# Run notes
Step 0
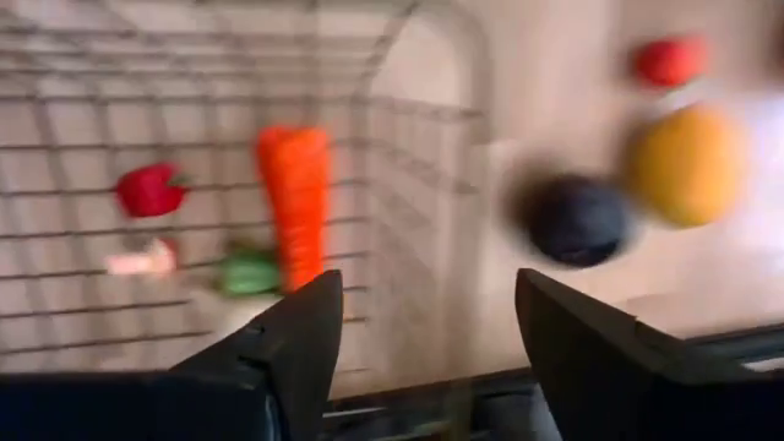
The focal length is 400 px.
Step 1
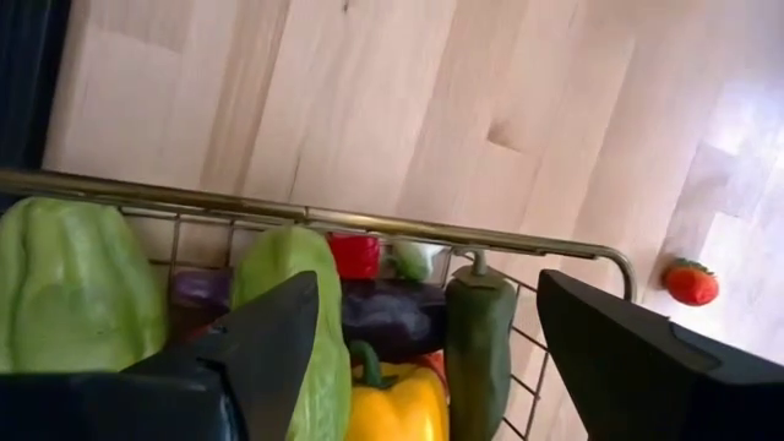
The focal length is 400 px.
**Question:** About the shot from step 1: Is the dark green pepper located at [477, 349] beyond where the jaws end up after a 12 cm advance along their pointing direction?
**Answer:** No.

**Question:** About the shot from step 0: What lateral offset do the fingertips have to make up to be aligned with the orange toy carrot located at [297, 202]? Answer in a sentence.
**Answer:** Centering the tool tip on the orange toy carrot located at [297, 202] calls for a sideways translation of 6.3 cm left.

